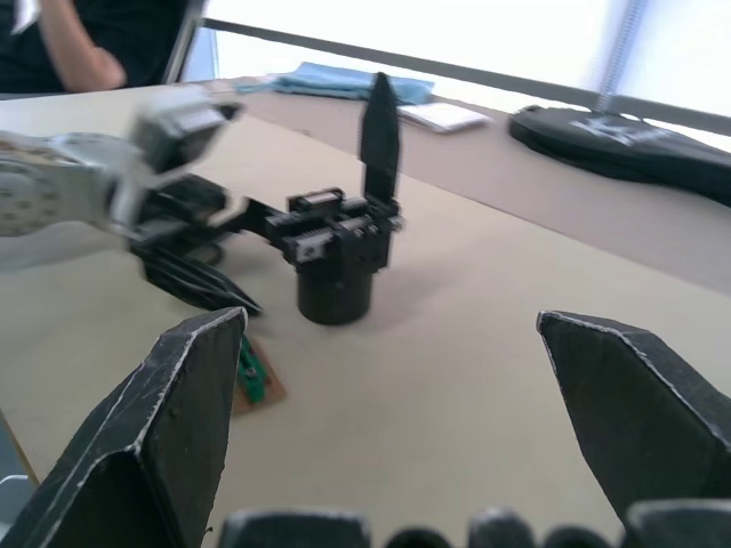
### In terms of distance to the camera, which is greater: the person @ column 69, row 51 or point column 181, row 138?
The person @ column 69, row 51.

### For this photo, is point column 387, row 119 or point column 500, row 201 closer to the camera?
Point column 387, row 119.

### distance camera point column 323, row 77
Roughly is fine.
Roughly 80 centimetres.

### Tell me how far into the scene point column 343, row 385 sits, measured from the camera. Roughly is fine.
Roughly 22 centimetres.

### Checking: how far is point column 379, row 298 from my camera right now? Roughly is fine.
Roughly 29 centimetres.

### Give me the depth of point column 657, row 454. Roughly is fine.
Roughly 7 centimetres.

